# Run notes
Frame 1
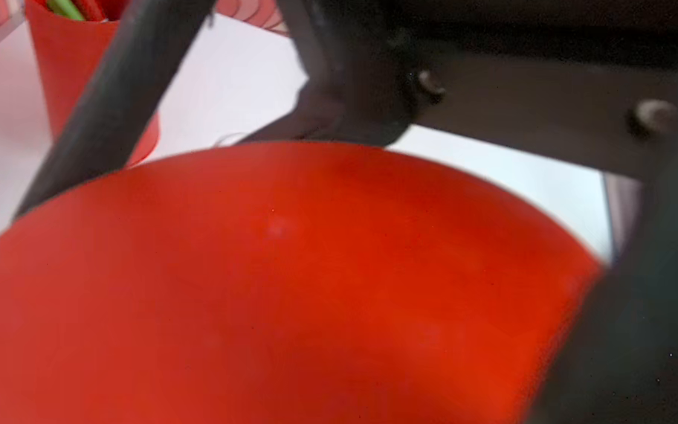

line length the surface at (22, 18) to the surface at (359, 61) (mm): 619
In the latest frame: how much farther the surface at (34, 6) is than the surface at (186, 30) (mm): 245
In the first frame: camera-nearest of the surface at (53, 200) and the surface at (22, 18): surface at (53, 200)
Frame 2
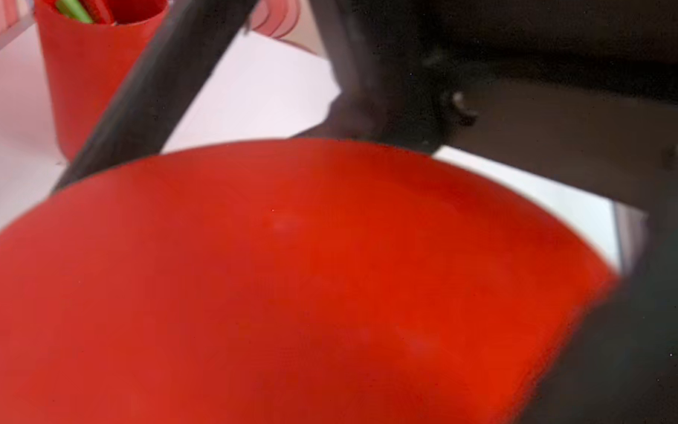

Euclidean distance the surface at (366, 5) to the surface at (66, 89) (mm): 366
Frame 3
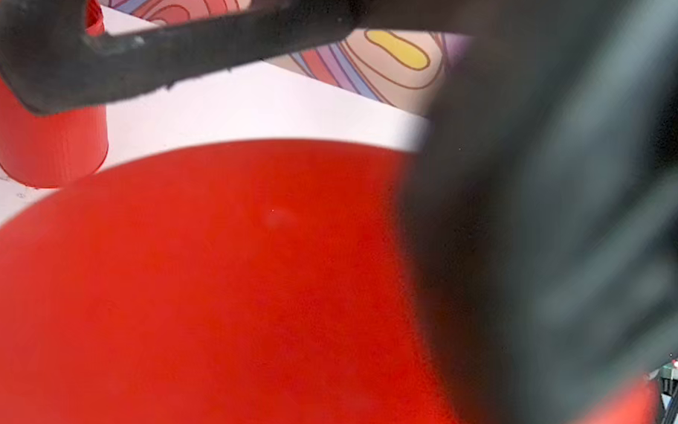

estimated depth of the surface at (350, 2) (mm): 119
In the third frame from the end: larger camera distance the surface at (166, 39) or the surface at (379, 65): surface at (379, 65)
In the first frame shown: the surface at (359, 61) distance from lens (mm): 110
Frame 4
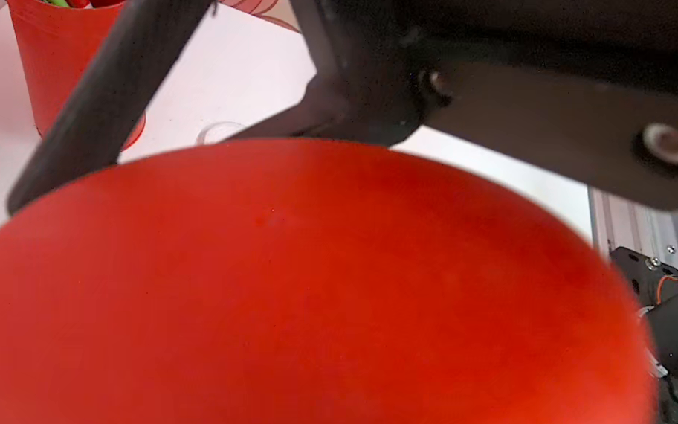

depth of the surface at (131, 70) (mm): 71
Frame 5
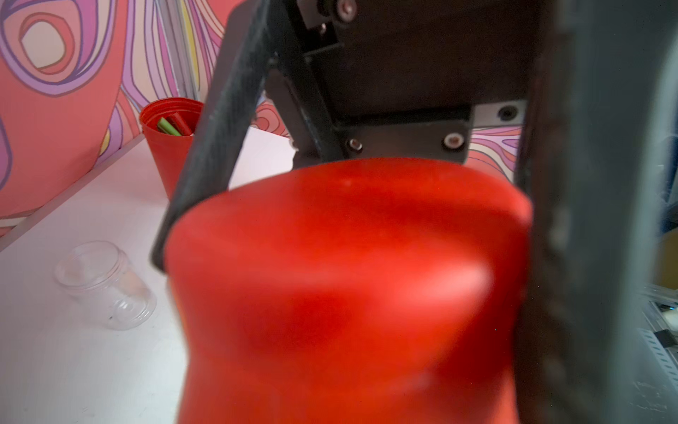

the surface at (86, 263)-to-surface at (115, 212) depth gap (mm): 164
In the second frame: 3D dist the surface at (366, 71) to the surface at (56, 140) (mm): 451
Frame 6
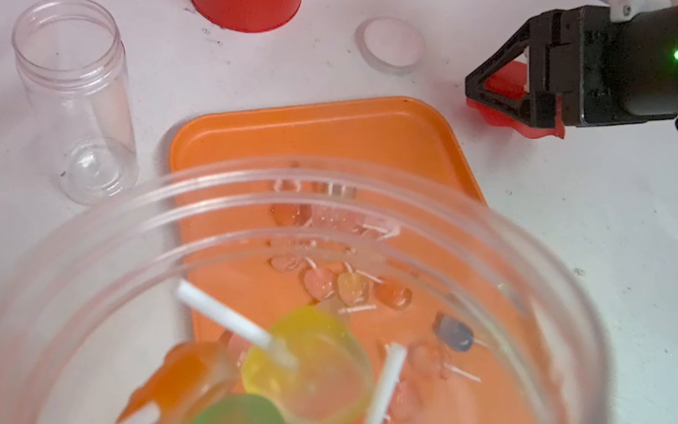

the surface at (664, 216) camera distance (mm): 446
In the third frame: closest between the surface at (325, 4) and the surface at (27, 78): surface at (27, 78)
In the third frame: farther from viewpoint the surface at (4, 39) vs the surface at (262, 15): surface at (262, 15)
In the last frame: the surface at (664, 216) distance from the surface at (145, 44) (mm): 436
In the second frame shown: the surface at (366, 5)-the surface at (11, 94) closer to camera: surface at (366, 5)
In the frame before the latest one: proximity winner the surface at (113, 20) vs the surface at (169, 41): surface at (113, 20)
